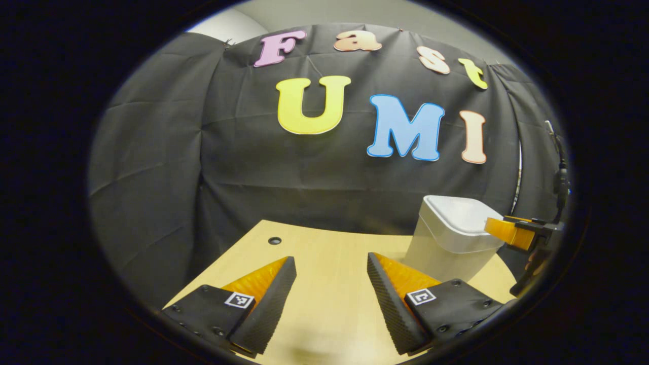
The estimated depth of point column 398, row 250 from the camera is 56.5 centimetres.
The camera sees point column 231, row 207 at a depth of 87.0 centimetres.
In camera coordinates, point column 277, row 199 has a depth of 81.2 centimetres.
